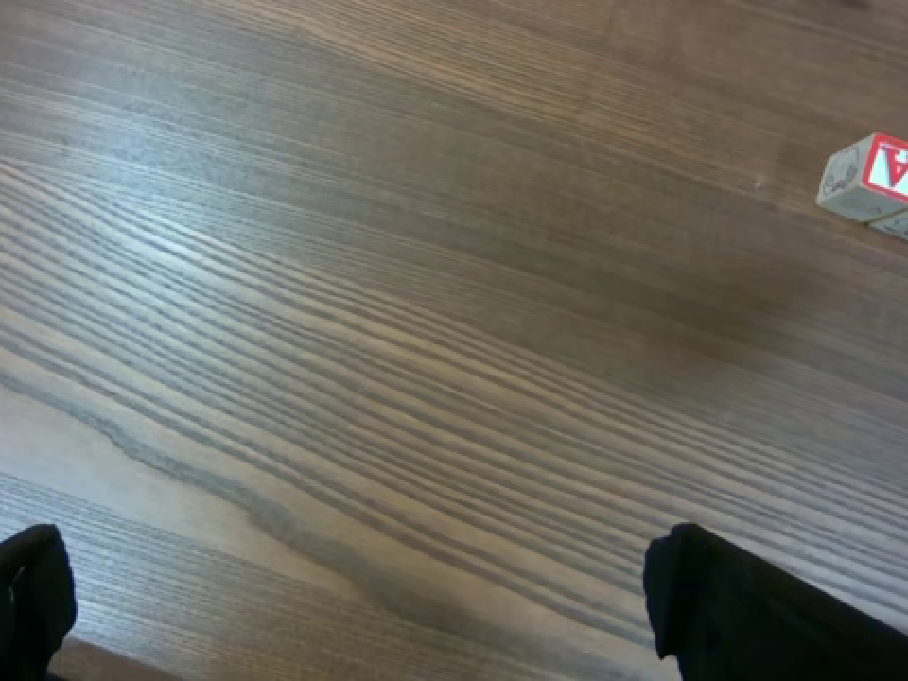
1. Looking at this frame, how far are the fingertips from the red-lettered block located at (873, 180)? In inches, please. Number only.
13.4
